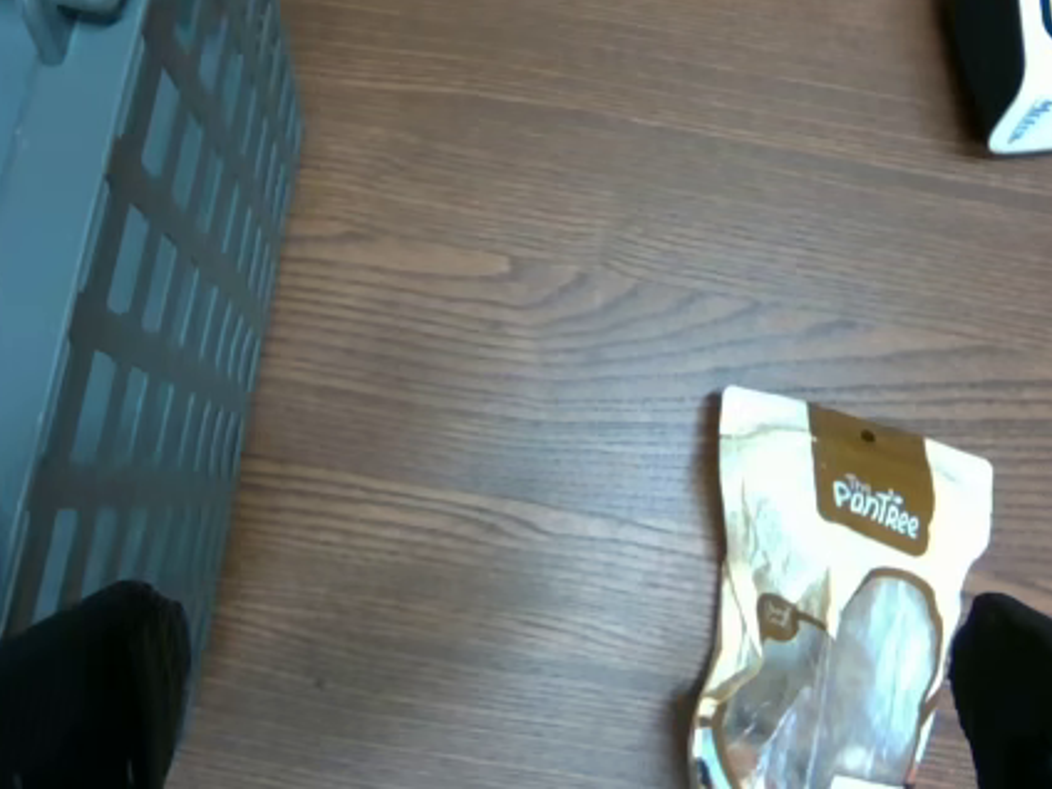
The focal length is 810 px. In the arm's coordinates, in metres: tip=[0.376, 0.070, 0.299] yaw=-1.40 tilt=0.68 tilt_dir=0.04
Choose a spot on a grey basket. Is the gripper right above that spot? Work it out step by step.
Grey basket: pixel (3, 380)
Spot straight below the gripper: (495, 548)
Offset right in the image ~ -0.096 m
Offset up in the image ~ 0.037 m
Image right, in the arm's axes = (cos(yaw), sin(yaw)) = (cos(-1.40), sin(-1.40)) = (0.170, -0.985)
Image up, in the arm's axes = (-sin(yaw), cos(yaw)) = (0.985, 0.170)
Move = offset right * image right + offset up * image up = -0.096 * (0.170, -0.985) + 0.037 * (0.985, 0.170) = (0.020, 0.101) m
Target = tip + move = (0.376, 0.070) + (0.020, 0.101) = (0.396, 0.171) m
Distance to move = sqrt(0.020**2 + 0.101**2) = 0.103 m
Lined up (within 0.02 m)? 0.103 >= 0.02, so no
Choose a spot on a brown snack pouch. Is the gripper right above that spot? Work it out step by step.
Brown snack pouch: pixel (859, 502)
Spot straight below the gripper: (495, 548)
Offset right in the image ~ 0.166 m
Offset up in the image ~ 0.022 m
Image right, in the arm's axes = (cos(yaw), sin(yaw)) = (cos(-1.40), sin(-1.40)) = (0.170, -0.985)
Image up, in the arm's axes = (-sin(yaw), cos(yaw)) = (0.985, 0.170)
Move = offset right * image right + offset up * image up = 0.166 * (0.170, -0.985) + 0.022 * (0.985, 0.170) = (0.050, -0.160) m
Target = tip + move = (0.376, 0.070) + (0.050, -0.160) = (0.426, -0.090) m
Distance to move = sqrt(0.050**2 + (-0.160)**2) = 0.168 m
Lined up (within 0.02 m)? 0.168 >= 0.02, so no
